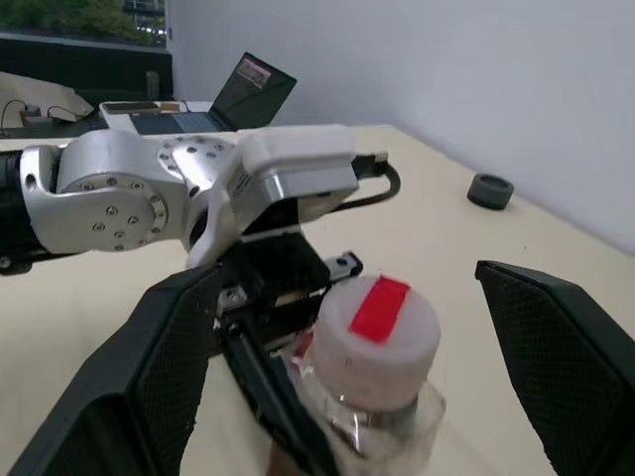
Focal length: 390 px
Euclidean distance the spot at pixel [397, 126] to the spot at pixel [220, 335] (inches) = 32.3
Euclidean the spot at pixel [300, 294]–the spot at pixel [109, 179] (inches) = 4.7
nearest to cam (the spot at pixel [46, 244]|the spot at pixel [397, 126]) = spot at pixel [46, 244]
